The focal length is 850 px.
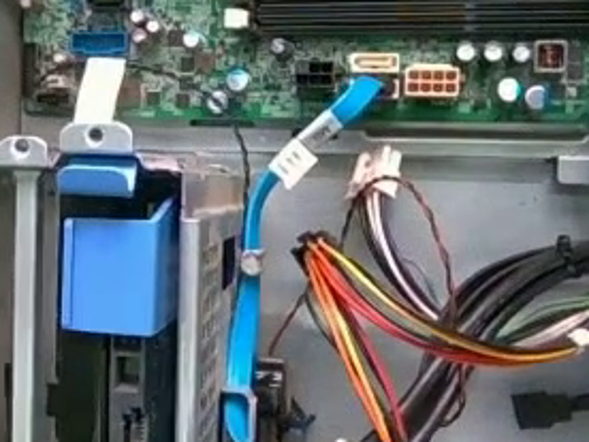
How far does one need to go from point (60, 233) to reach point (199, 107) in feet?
0.480

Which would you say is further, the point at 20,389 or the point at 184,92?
the point at 184,92

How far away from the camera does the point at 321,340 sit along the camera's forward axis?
33.9cm

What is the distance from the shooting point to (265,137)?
333 mm

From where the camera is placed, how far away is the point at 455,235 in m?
0.330

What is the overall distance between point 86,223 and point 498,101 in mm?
180

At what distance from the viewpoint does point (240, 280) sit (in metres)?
0.267

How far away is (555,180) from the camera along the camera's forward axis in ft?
1.073

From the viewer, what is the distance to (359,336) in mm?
267

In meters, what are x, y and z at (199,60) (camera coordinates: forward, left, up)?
(0.322, 0.037, 0.061)

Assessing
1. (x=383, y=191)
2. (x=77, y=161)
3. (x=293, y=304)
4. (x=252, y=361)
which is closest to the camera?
(x=77, y=161)

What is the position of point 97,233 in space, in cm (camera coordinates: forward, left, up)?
(18.6, 4.4, -0.3)

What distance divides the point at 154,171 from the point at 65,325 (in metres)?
0.040

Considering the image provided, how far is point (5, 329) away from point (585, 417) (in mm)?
225

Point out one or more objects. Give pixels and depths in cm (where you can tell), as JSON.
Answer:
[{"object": "disk", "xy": [118, 428], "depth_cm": 19.2}, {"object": "blue cable", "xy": [246, 321]}]

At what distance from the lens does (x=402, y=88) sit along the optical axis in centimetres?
31.8

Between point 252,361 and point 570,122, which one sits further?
point 570,122

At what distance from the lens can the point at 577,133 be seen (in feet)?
1.062
